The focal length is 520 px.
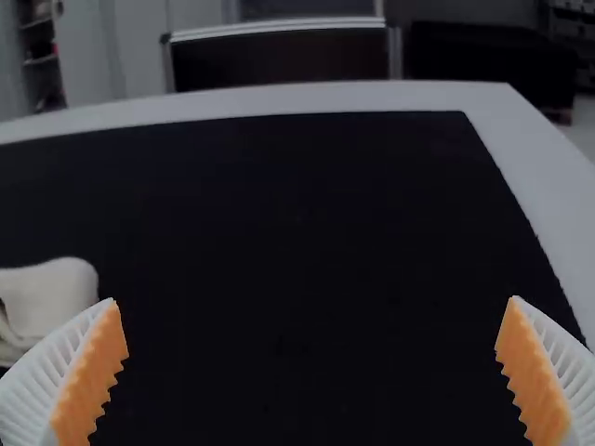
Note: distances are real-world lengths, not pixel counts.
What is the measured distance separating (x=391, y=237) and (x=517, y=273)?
0.435 ft

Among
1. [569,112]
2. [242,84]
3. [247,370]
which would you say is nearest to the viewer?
[247,370]

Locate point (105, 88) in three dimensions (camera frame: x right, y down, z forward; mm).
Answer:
(-1534, -1110, 3552)

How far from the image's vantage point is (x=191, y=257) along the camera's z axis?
49.3 cm

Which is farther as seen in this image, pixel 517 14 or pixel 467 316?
pixel 517 14

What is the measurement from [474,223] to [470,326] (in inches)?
6.38

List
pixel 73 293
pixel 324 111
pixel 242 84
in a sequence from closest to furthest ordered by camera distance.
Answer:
pixel 73 293, pixel 324 111, pixel 242 84

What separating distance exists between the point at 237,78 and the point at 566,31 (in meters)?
2.909

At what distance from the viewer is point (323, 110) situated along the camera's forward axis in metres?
0.888

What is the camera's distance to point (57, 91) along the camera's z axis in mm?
4092

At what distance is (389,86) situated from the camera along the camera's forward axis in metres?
1.006

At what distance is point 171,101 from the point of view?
1046 millimetres

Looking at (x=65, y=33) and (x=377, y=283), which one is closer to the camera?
(x=377, y=283)

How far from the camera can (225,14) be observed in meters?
3.208

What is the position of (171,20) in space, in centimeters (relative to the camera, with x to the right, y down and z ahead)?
(-96.4, -153.7, 332.5)

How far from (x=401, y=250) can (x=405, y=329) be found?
0.111 metres

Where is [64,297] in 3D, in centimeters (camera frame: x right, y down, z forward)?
(-21.6, 5.9, 41.4)

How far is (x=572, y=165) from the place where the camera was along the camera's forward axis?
2.088 feet

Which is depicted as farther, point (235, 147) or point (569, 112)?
point (569, 112)

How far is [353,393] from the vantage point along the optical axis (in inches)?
13.15

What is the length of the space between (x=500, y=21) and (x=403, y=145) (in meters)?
3.537

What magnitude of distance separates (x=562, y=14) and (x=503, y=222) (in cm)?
356.0

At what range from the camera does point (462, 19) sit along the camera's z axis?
3.578 m
